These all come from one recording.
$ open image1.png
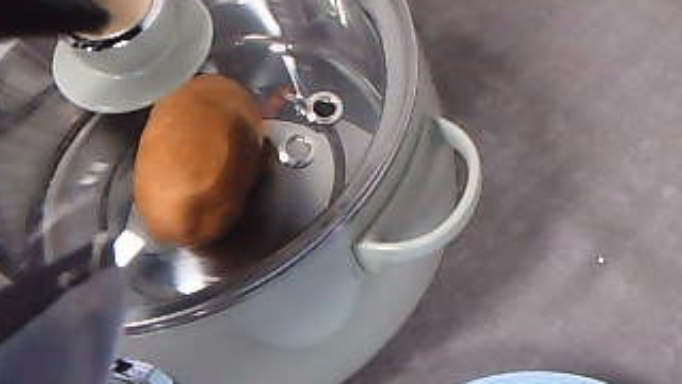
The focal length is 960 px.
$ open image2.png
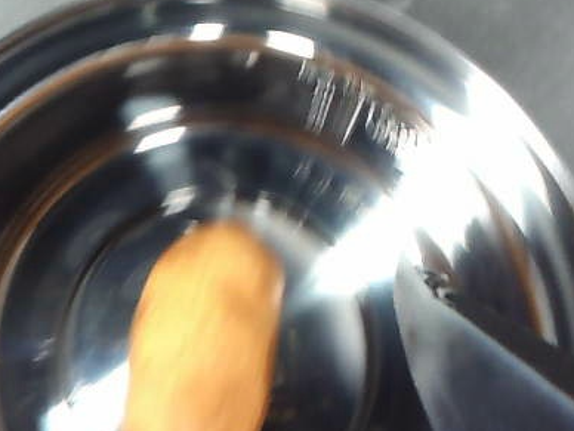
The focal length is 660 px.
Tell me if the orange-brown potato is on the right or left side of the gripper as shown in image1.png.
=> Left
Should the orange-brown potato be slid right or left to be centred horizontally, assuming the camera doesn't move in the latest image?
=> Right
